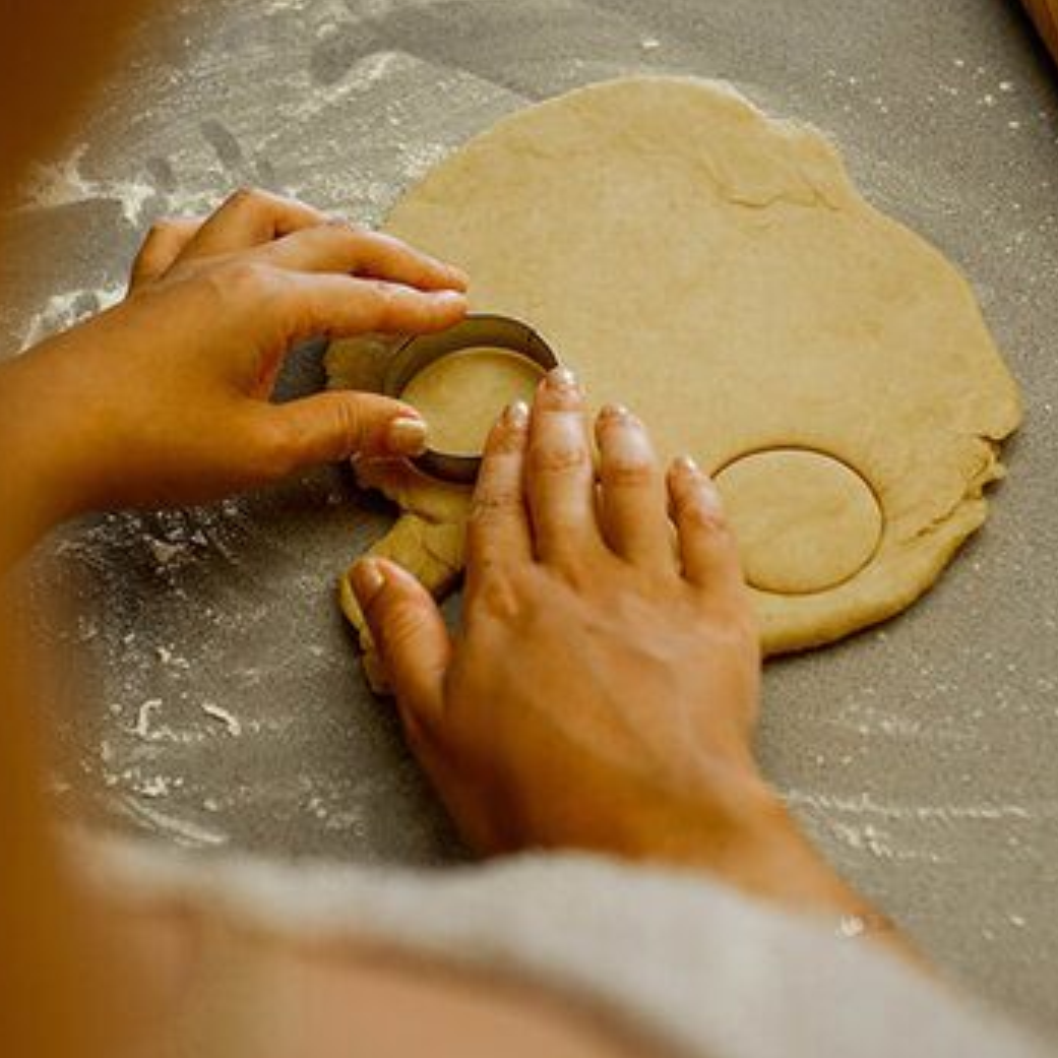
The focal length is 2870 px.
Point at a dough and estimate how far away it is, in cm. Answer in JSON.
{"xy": [724, 336], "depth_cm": 100.6}
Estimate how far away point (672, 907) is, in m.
0.736
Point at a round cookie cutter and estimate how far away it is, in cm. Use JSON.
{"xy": [452, 346], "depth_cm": 101.6}
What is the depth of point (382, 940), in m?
0.733
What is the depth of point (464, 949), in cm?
73.1
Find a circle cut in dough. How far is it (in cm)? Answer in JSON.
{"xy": [800, 519], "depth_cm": 96.5}
